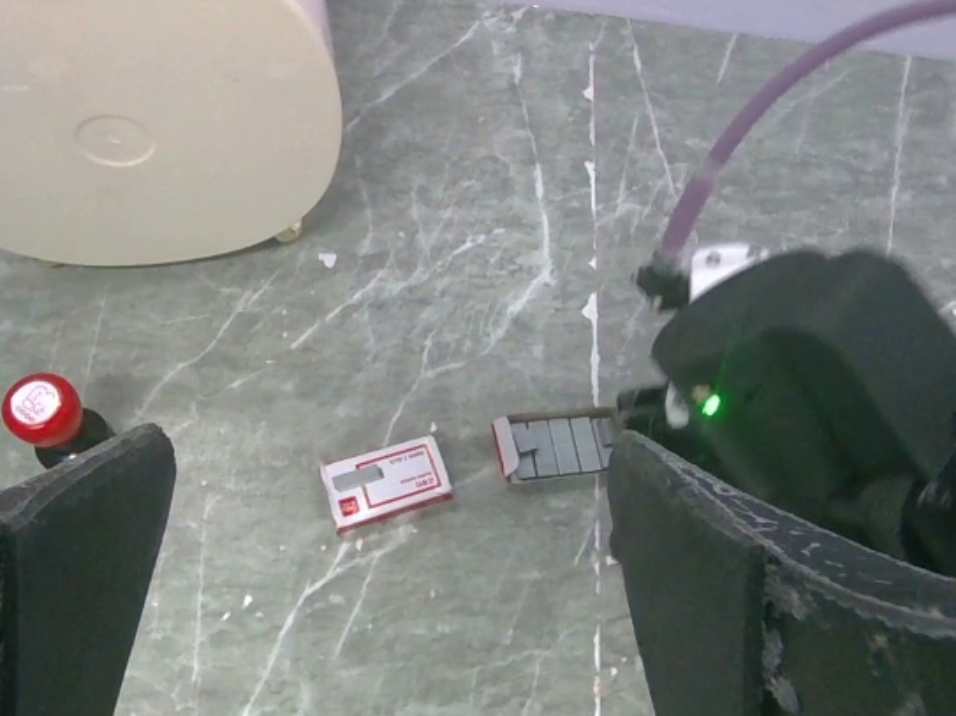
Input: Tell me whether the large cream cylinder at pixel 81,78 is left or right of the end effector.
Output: left
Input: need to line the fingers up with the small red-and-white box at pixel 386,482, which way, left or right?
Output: left
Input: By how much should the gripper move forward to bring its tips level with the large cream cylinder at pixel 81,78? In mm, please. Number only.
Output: 226
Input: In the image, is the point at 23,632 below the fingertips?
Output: yes
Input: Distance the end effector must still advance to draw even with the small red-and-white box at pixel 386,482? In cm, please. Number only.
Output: 13.4
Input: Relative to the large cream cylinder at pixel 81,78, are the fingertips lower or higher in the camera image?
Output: lower
